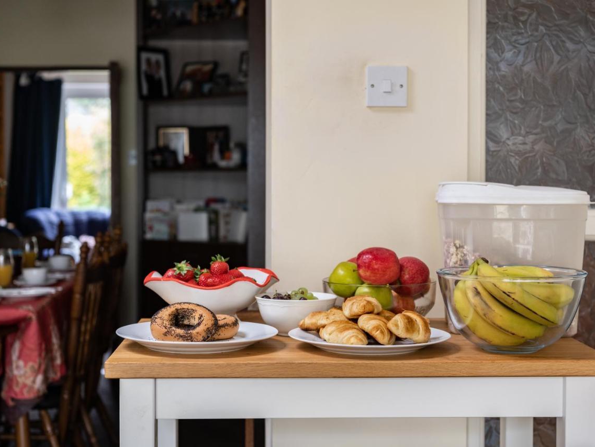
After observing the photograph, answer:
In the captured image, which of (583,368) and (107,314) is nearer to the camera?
(583,368)

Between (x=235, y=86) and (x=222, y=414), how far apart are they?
11.1 feet

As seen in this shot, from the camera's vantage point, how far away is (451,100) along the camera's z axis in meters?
1.56

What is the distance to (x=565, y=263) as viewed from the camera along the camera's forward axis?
127 centimetres

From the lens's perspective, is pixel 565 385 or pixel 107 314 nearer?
pixel 565 385

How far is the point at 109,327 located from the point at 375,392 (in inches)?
84.7

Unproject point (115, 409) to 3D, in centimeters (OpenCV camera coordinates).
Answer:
(-93, 94, 357)

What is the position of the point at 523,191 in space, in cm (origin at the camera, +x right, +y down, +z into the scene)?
(40, -6, 125)

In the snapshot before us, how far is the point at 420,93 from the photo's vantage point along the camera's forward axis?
1.56m

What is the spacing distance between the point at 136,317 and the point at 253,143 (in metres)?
2.63

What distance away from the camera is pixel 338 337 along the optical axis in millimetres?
1048

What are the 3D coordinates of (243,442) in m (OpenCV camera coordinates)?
(-0.20, 0.81, 2.60)

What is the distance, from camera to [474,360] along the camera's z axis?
41.2 inches

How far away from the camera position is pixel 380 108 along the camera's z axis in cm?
156

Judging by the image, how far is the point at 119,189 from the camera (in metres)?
5.00

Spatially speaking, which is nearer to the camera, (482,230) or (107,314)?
(482,230)

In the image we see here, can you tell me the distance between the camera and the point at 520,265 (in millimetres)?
1182

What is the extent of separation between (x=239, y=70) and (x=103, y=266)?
2081 millimetres

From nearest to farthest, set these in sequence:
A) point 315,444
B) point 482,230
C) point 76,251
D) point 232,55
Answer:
point 482,230 → point 315,444 → point 232,55 → point 76,251

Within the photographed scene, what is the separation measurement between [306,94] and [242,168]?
104 inches

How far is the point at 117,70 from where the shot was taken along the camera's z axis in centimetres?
495

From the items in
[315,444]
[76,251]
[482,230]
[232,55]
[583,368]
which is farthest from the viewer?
[76,251]

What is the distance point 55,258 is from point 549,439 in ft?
8.67
